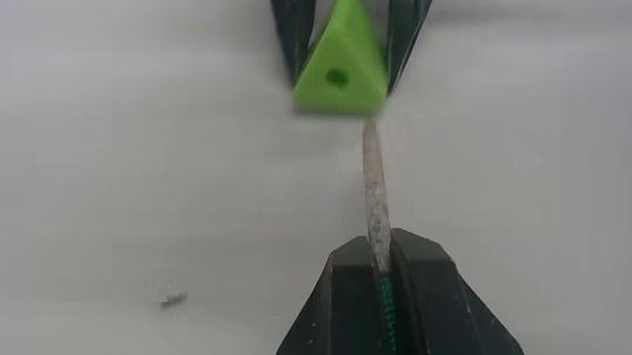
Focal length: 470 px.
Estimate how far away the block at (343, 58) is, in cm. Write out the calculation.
Physical size: about 2.8 cm
Endpoints: (313, 45), (388, 78)
Size in pixels = sqrt((388 - 313)^2 + (78 - 45)^2) = 82 px
Depth = focal length * physical size / size in pixels = 470 * 2.8 / 82 = 16.0 cm
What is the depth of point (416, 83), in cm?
16.8
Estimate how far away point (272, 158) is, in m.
0.152
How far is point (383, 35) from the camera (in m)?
0.182
